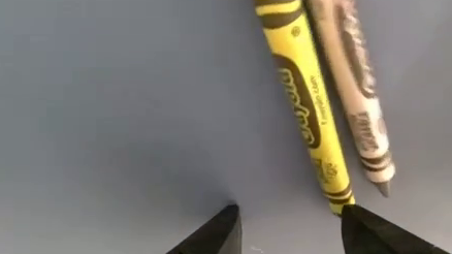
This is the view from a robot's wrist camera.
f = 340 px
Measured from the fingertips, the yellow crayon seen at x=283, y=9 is six centimetres away.
